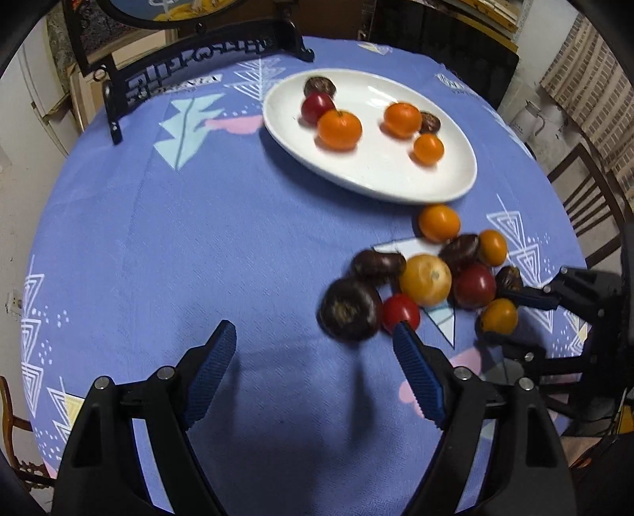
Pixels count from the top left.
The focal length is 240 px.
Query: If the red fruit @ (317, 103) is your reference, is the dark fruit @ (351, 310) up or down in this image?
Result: down
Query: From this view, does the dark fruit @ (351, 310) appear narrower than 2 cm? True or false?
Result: false
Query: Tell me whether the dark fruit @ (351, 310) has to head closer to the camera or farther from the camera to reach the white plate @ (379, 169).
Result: farther
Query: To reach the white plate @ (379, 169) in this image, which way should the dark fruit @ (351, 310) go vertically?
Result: up
